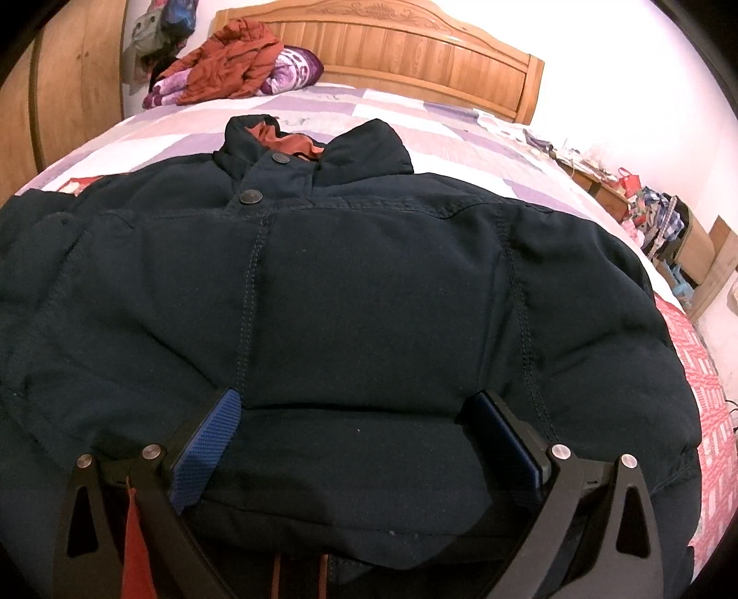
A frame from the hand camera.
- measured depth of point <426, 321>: 11 cm
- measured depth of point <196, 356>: 11 cm
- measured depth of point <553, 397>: 10 cm
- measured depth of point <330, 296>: 11 cm
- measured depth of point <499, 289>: 12 cm
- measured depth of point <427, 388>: 10 cm
